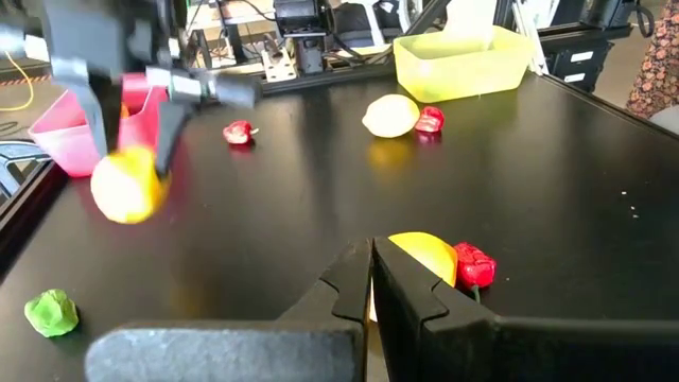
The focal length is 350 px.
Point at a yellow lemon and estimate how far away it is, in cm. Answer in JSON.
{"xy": [128, 189], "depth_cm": 26.2}
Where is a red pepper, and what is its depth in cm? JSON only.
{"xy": [430, 122], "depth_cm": 43.6}
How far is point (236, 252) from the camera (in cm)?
31.1
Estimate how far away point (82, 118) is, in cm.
49.3
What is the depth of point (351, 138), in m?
0.452
